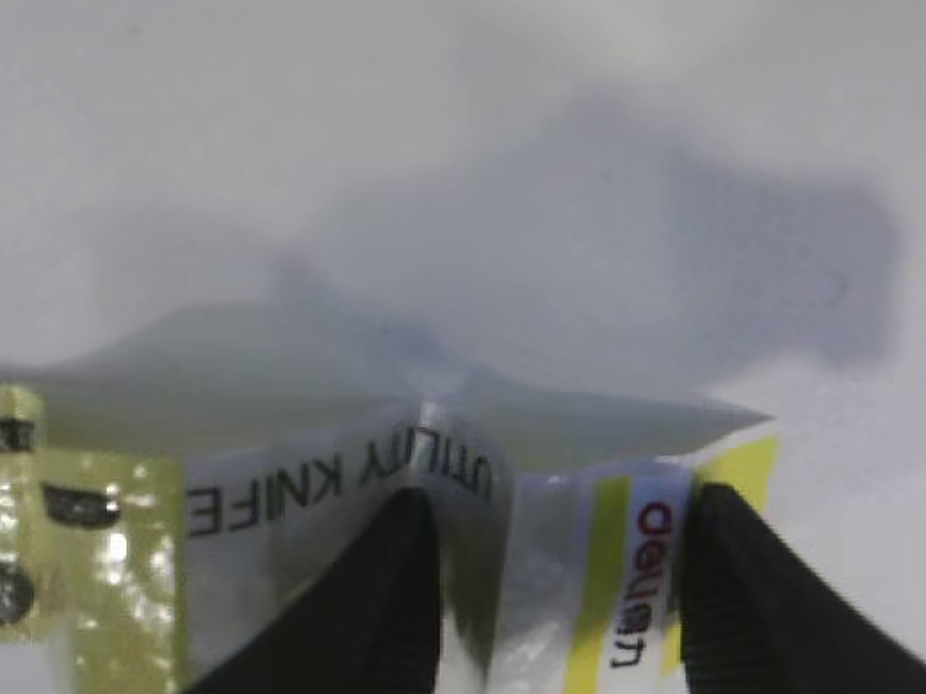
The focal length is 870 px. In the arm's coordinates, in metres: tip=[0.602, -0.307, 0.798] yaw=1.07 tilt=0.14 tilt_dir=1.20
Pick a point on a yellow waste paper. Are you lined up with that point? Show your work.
Yellow waste paper: at (608, 577)
Where the gripper would land: (555, 512)
Gap right in the image ≈ 0.005 m
Gap up in the image ≈ -0.002 m
Image right, in the arm's axes = (cos(yaw), sin(yaw)) = (cos(1.07), sin(1.07)) = (0.480, 0.877)
Image up, in the arm's axes = (-sin(yaw), cos(yaw)) = (-0.877, 0.480)
Move = gap right · image right + gap up · image up = 0.005 · (0.480, 0.877) + (-0.002) · (-0.877, 0.480) = (0.004, 0.003) m
Target = tip + move = (0.602, -0.307) + (0.004, 0.003) = (0.606, -0.304) m
Distance to move = √(0.004² + 0.003²) = 0.005 m
Lined up (within 0.02 m)? 0.005 < 0.02, so yes
